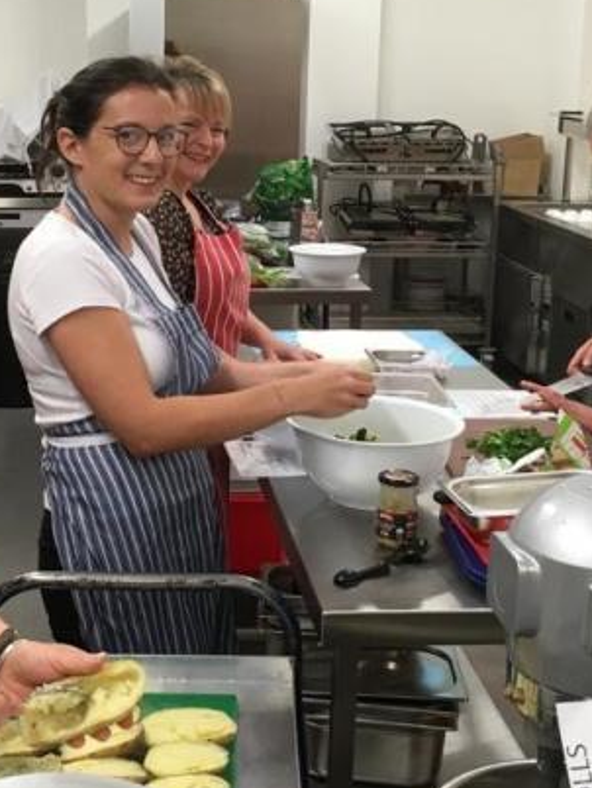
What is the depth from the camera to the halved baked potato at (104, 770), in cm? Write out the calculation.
Opposite edges: (63, 765), (147, 778)
True size across the view ≈ 8.9 cm
Apparent size = √((147 − 63)² + (778 − 765)²) = 85 px
Focal length ≈ 1150 px
Depth = focal length × true size / apparent size = 1150 × 8.9 / 85 = 120.4 cm
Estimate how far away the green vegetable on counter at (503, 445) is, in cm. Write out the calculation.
Opposite edges: (468, 445), (546, 445)
True size across the view ≈ 13.5 cm
Apparent size = 546 − 468 = 78 px
Depth = focal length × true size / apparent size = 1150 × 13.5 / 78 = 199.0 cm
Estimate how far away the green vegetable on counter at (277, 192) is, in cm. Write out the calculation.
Opposite edges: (250, 192), (314, 192)
True size across the view ≈ 27.9 cm
Apparent size = 314 − 250 = 64 px
Depth = focal length × true size / apparent size = 1150 × 27.9 / 64 = 501.3 cm
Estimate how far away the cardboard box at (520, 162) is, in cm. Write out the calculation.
Opposite edges: (520, 132), (520, 199)
True size across the view ≈ 35.6 cm
Apparent size = 199 − 132 = 67 px
Depth = focal length × true size / apparent size = 1150 × 35.6 / 67 = 611.0 cm
